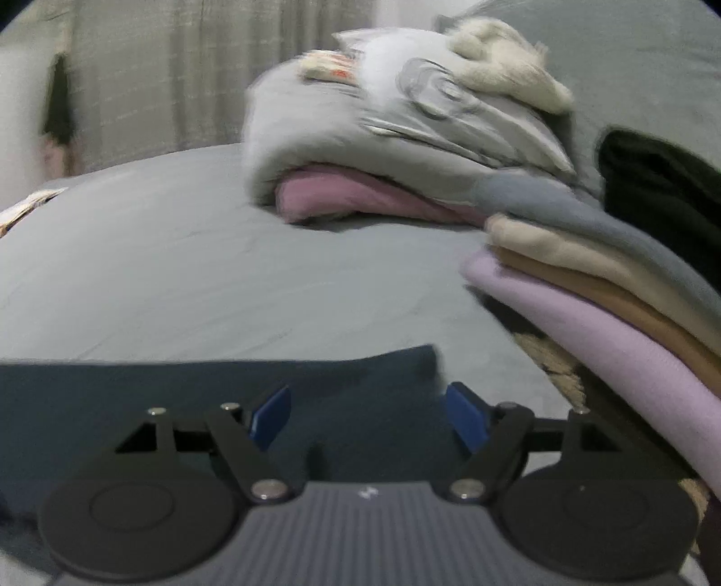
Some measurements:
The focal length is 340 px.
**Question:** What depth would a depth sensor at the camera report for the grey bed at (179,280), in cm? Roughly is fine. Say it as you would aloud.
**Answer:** thirty-six centimetres

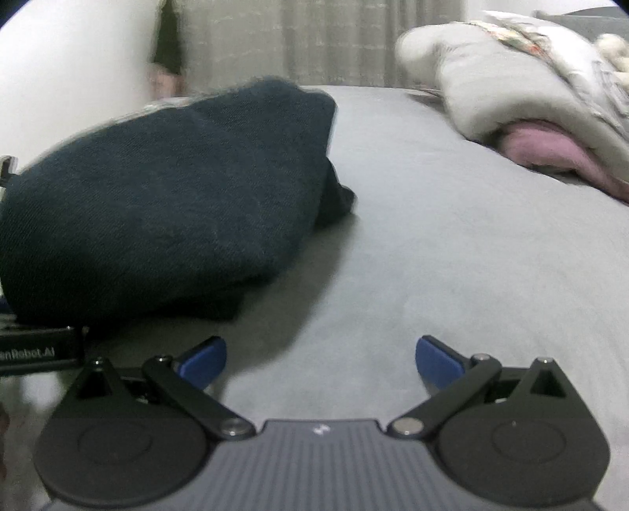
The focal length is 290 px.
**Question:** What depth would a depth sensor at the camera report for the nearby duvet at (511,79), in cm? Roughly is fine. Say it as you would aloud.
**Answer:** forty centimetres

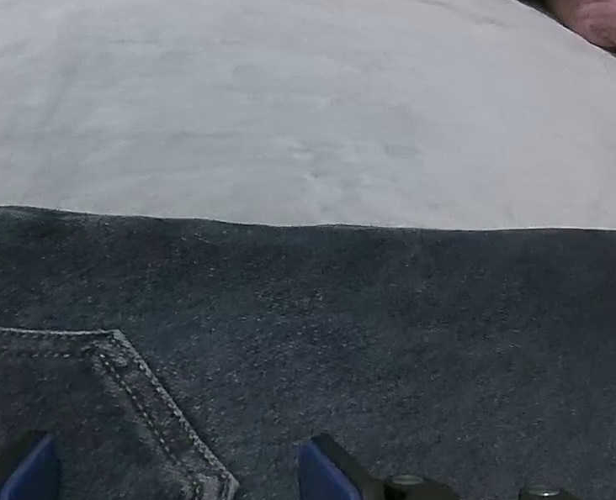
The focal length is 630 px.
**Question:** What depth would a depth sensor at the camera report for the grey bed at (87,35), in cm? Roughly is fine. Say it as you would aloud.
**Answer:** thirty-seven centimetres

